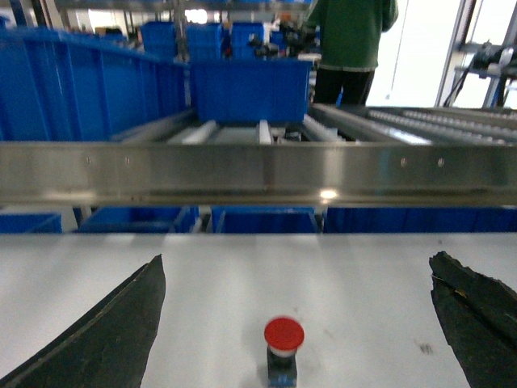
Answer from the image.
end effector advance needed to reach the red button at (283, 343) = 113 mm
